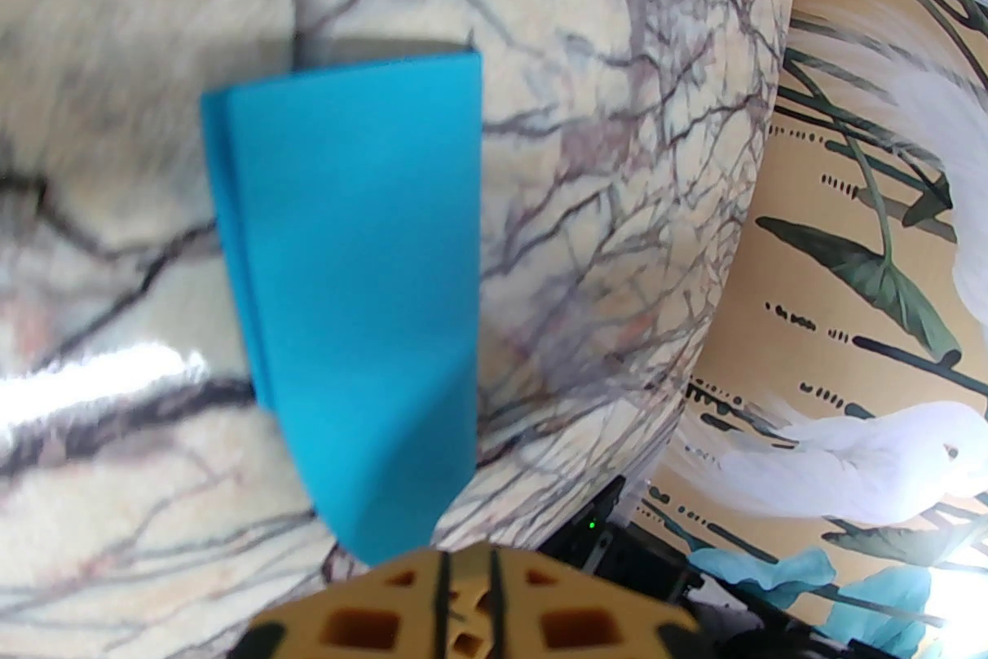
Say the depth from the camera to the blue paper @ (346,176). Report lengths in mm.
around 145 mm
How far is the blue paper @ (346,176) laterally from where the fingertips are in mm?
left by 26 mm
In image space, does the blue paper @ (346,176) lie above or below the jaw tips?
above
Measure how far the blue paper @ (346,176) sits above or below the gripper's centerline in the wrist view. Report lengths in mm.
up by 46 mm
